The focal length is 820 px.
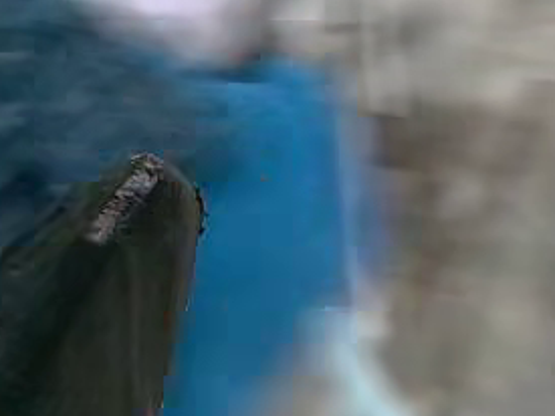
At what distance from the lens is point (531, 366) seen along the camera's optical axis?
2.964 feet

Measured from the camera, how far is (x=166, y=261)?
94 mm

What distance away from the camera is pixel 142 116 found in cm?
27.2

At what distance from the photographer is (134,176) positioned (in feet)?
0.31

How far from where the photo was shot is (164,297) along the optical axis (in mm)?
94

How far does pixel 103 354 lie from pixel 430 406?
0.87m

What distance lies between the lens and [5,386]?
6.5 centimetres

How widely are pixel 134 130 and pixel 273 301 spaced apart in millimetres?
71

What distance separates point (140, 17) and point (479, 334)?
0.71 m

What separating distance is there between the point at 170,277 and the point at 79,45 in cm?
20.3

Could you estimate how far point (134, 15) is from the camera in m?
0.34

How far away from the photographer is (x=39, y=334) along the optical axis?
0.224 feet

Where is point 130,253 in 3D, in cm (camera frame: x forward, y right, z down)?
(8.2, -1.4, 0.4)

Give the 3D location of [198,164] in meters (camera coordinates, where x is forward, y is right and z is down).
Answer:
(0.277, -0.025, -0.014)

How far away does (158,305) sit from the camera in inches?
3.60

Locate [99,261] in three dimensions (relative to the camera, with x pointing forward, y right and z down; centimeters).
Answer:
(7.7, -1.5, 0.5)
